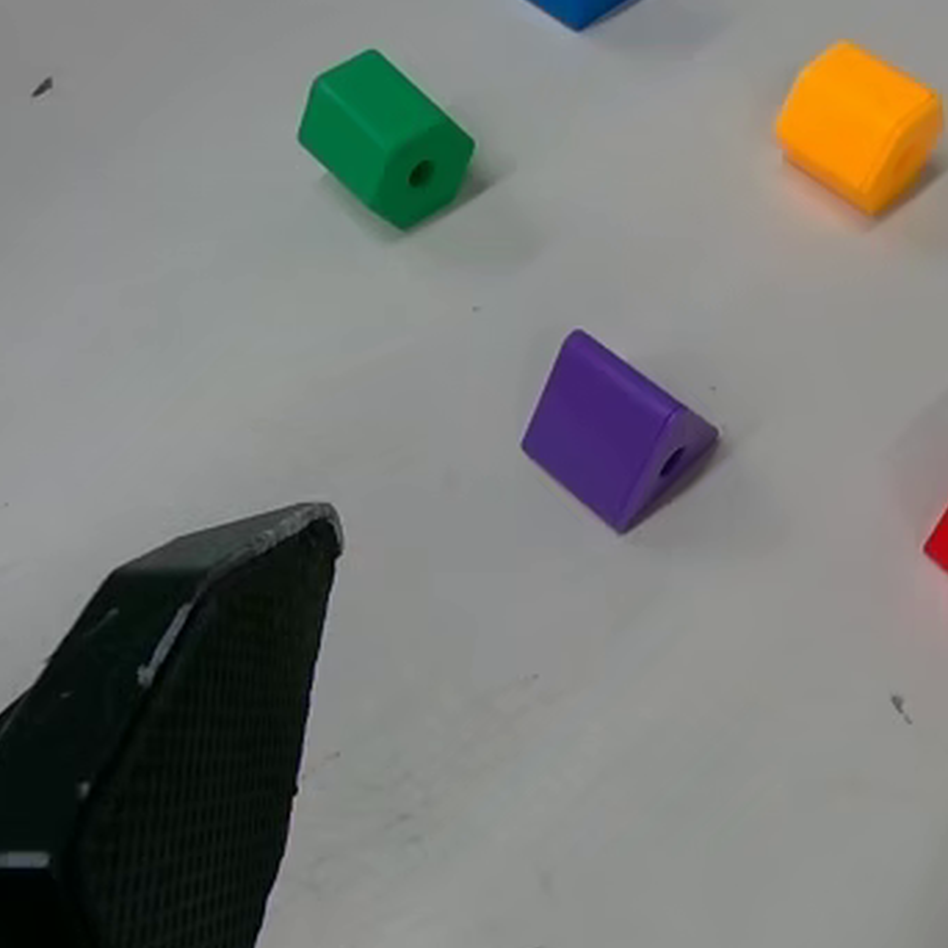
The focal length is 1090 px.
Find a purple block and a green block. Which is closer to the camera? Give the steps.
Purple block: pixel (614, 438), depth ≈ 21.1 cm
Green block: pixel (388, 142), depth ≈ 24.1 cm
Compare the depths: 21.1 < 24.1
Closer: purple block
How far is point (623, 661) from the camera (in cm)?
20.7
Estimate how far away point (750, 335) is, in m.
0.248
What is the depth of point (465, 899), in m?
0.184
